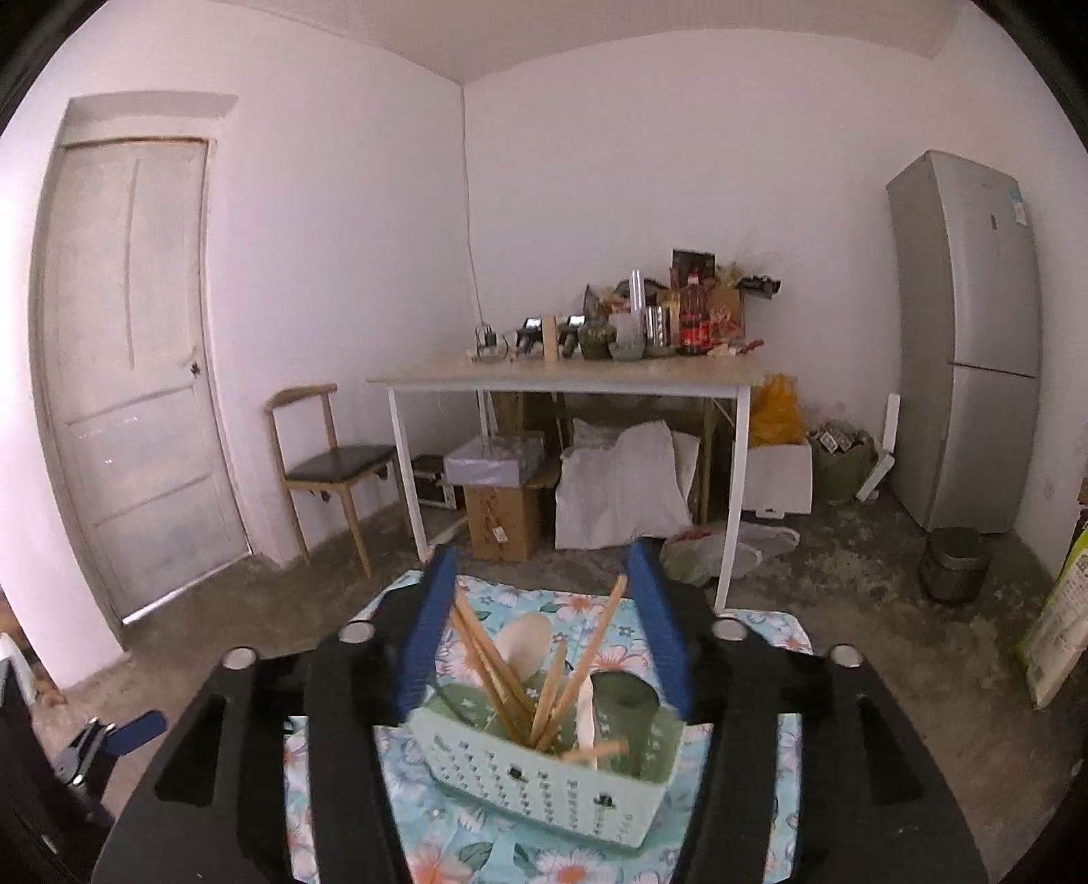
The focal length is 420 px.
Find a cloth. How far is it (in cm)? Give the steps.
Pixel: (617, 495)
Edge pixels: (556, 503), (676, 475)
Size in pixels = sqrt((676 - 556)**2 + (503 - 475)**2) = 123 px
Real size ~ 46.8 cm
Distance from the camera = focal length * real size / size in pixels = 420 * 46.8 / 123 = 159.8 cm
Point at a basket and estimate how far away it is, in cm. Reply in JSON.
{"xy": [602, 805], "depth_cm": 18.5}
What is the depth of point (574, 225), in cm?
213.9
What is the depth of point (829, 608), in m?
1.028
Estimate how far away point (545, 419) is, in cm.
209.6
